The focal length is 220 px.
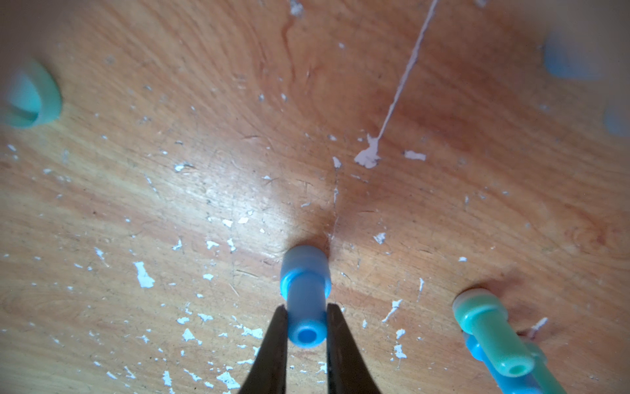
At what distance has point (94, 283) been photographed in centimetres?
13.0

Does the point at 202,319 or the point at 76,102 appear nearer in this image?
the point at 76,102

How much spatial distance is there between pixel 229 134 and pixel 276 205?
3.7 cm

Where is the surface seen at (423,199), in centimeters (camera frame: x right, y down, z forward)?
(5.5, 0.3, 10.7)

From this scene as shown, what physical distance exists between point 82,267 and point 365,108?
0.171m

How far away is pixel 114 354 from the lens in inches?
6.33

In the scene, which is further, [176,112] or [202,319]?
[202,319]

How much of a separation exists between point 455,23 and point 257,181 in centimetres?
9.5

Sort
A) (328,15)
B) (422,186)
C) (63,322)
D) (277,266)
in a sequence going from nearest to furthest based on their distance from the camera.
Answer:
(328,15) < (422,186) < (277,266) < (63,322)

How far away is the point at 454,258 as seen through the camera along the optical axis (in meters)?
0.123

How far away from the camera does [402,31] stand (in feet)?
0.256

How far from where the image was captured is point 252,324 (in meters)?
0.146

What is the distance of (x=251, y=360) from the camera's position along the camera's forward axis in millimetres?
164

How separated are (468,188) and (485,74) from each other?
4.6cm

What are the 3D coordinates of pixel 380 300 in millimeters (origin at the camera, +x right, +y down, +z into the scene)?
(45, 63, 137)

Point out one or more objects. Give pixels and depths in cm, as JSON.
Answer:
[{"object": "blue stamp", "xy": [305, 283], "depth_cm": 9.9}]

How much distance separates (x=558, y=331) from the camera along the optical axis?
0.151 metres

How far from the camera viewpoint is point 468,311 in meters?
0.126
